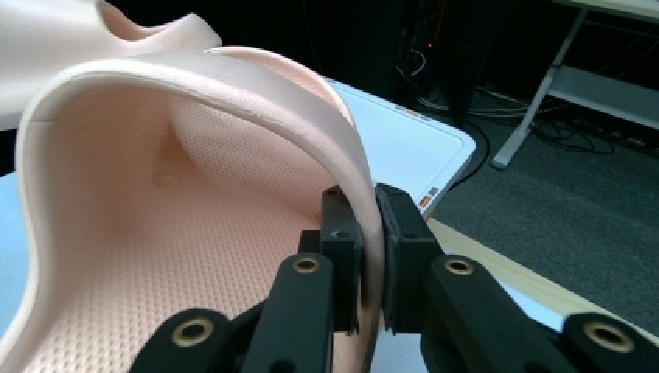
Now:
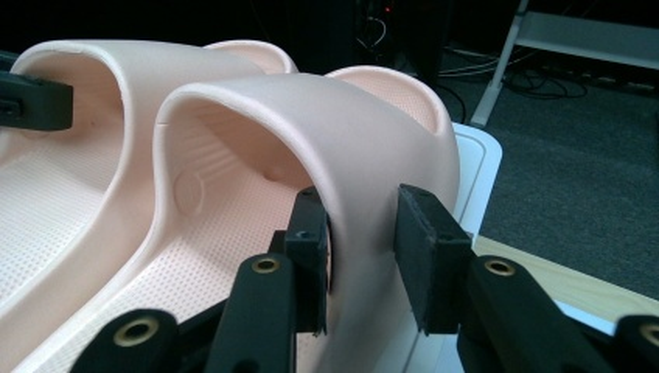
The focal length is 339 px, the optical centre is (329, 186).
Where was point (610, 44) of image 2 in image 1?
[640, 107]
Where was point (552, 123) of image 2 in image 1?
[573, 174]
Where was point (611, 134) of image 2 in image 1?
[632, 194]
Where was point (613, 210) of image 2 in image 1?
[621, 267]
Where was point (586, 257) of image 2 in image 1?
hidden
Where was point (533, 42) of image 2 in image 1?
[565, 95]
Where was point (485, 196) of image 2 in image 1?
[454, 170]
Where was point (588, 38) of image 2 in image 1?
[619, 98]
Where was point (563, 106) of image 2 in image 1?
[587, 160]
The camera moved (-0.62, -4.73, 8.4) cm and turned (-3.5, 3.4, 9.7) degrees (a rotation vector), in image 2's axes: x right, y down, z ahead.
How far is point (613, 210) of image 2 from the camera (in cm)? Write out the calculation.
Same point in image 1: (621, 267)
Lens distortion: small
Corrected for the turn = (621, 267) rotated by (3.5, -3.4, -9.7) degrees = (593, 197)
Disparity in x = 593 - 613 = -20 px
Pixels from centre = 593 - 329 = 264 px
Depth = (focal length * move right - pixels from centre * move ahead) / disparity = (339 * (-0.62) - 264 * 8.4) / (-20) = (-210.18 - 2217.6) / (-20) = -2427.78 / (-20) = 121.4 cm
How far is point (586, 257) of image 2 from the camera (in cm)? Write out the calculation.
Same point in image 1: hidden, so can't triangulate
Estimated depth ~ 111.3 cm
